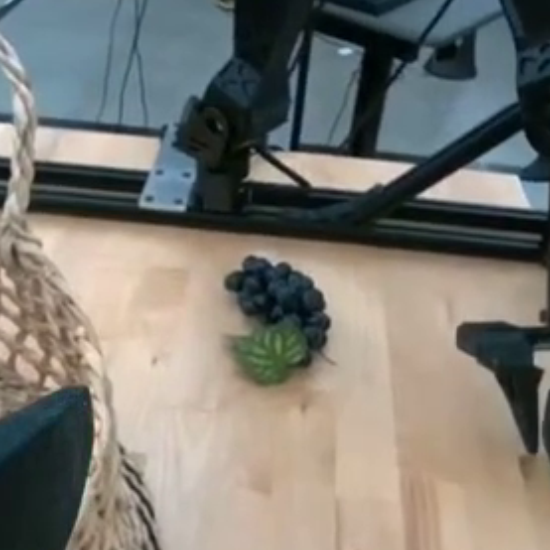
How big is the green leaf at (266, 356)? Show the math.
Actual size ≈ 5.7 cm
Endpoints: (238, 363), (306, 347)
Size in the image = √((306 - 238)² + (363 - 347)²) = 70 px
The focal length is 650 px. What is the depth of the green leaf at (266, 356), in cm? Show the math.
Depth = focal length · actual size / size in the image = 650 · 5.7 / 70 = 52.9 cm
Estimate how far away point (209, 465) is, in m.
0.470
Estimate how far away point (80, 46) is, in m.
3.108
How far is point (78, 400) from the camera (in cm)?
10.4
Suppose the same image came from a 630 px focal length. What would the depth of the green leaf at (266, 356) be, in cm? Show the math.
Depth = focal length · actual size / size in the image = 630 · 5.7 / 70 = 51.3 cm
